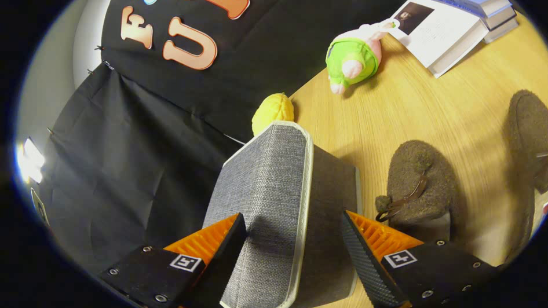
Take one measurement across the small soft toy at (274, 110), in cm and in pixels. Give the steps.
Actual size ~ 14.1 cm
Edges: (251, 119), (291, 104)
Size in pixels = sqrt((291 - 251)**2 + (119 - 104)**2) = 43 px
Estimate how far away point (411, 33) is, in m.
0.27
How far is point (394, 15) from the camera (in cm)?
33.7
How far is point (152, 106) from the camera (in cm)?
92.3
